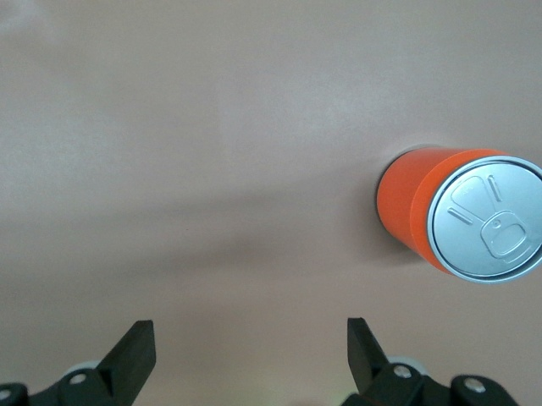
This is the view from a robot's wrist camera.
Query: Please report the up or down distance, in the wrist camera image, between the gripper's pointing line and the orange can. Tell me briefly.
Result: Estimate: 2.7 cm up.
Query: how much do we shift the wrist sideways to center the fingers on the orange can
Tell me briefly.
Result: Should be 25.1 cm to the right.
Query: Can you tell how far the orange can is from the camera? Tell me briefly.
Result: Around 40.6 cm.
